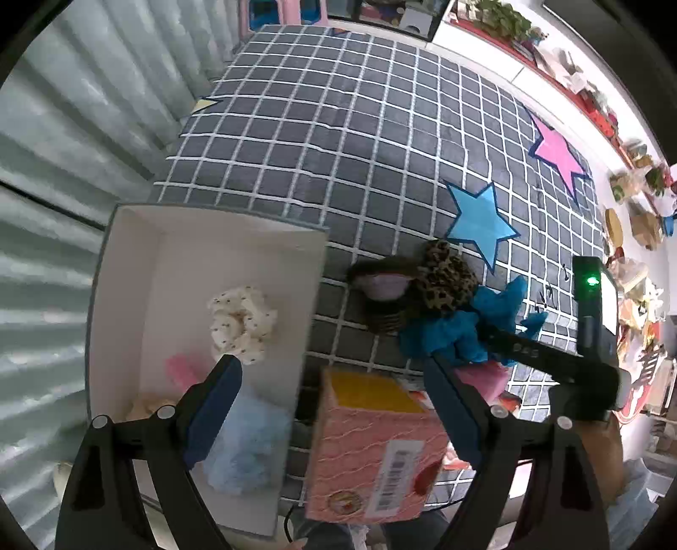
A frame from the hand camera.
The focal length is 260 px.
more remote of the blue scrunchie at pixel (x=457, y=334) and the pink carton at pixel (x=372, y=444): The blue scrunchie.
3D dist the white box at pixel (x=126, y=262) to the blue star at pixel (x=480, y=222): 41.9 cm.
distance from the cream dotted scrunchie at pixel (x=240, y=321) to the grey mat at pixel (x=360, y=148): 24.5 cm.
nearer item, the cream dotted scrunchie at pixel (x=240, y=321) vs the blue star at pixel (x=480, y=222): The cream dotted scrunchie.
